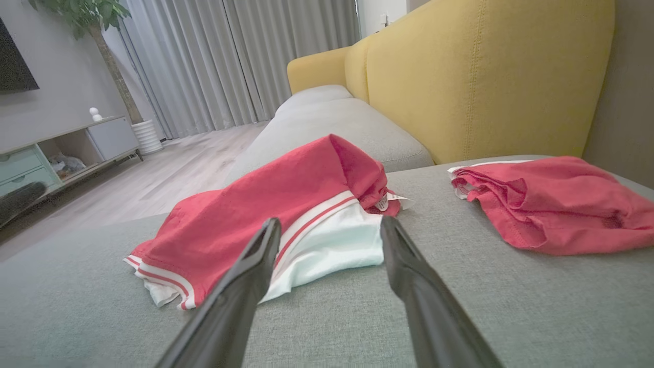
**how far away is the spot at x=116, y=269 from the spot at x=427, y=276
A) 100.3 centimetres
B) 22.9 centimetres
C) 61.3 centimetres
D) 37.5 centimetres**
D

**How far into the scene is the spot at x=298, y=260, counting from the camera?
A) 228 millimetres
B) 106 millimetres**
A

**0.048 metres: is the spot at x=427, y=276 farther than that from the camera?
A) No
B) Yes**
B

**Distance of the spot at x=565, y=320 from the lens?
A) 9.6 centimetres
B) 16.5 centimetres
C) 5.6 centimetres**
B

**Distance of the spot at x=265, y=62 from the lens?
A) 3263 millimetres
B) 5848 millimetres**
A

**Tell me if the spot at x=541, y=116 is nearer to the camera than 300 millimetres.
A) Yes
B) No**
B

